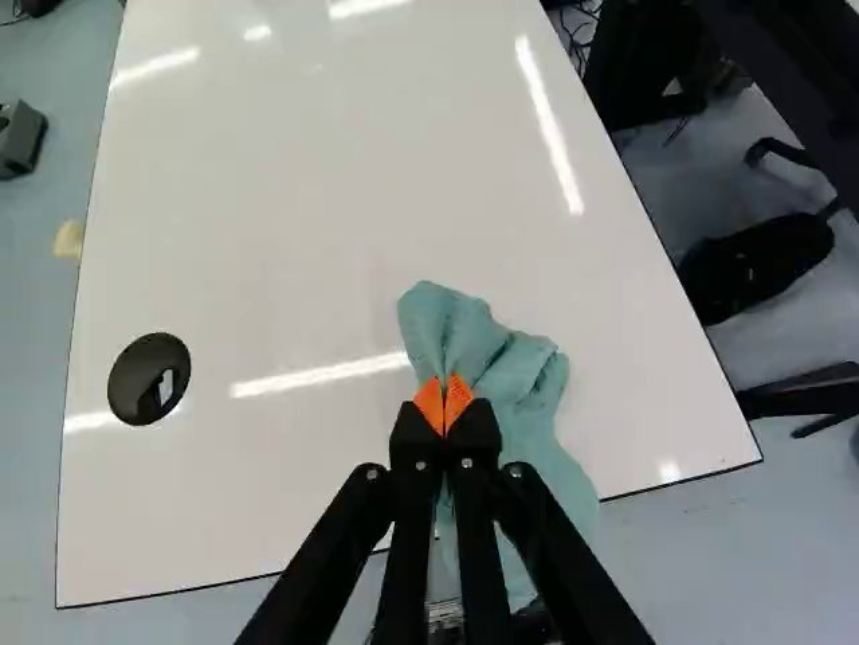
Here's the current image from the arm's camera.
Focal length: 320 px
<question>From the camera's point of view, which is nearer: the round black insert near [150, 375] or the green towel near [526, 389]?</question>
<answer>Going with the green towel.</answer>
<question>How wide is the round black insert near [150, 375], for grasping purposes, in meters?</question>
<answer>Around 0.082 meters across.</answer>
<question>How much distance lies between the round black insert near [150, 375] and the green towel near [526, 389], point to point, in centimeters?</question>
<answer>It comes to 32.7 centimeters.</answer>
